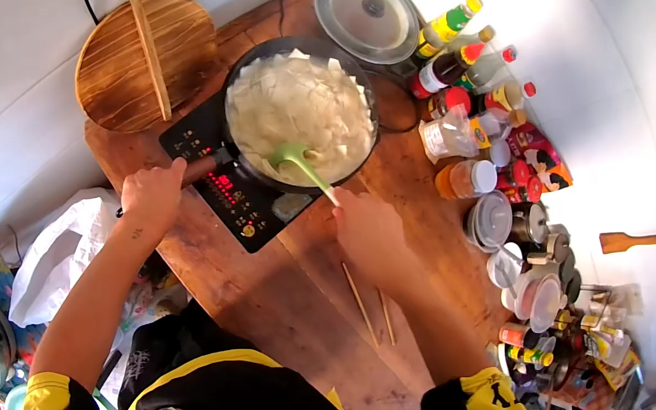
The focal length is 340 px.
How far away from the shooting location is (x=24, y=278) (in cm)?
55.4

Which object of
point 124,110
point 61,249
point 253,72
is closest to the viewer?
point 124,110

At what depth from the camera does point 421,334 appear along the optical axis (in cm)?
37.4

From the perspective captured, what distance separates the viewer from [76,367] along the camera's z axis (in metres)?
0.245

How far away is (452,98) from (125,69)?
67.4 cm

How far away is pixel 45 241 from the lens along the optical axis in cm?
55.9

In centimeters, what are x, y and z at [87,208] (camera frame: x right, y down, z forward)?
(-50.5, 2.1, 59.5)

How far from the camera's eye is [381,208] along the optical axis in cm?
40.2

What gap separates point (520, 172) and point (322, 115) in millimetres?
529

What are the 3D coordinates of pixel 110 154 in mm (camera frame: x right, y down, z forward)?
(-447, -95, 597)

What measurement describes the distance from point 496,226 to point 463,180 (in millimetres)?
199

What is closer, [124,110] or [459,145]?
[124,110]

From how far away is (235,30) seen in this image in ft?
2.226

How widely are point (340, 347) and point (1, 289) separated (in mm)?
943

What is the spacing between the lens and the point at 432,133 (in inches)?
30.73

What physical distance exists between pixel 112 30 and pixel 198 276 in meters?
0.489

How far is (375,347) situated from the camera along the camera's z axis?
0.762 meters

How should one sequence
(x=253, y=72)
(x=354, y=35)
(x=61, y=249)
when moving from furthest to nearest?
1. (x=61, y=249)
2. (x=354, y=35)
3. (x=253, y=72)

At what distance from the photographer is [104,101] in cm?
46.2

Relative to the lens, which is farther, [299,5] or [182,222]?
[299,5]

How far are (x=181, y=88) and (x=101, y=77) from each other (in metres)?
0.182

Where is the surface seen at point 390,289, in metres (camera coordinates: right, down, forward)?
(0.071, 0.095, 0.372)

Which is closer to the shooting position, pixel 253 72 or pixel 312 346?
pixel 253 72
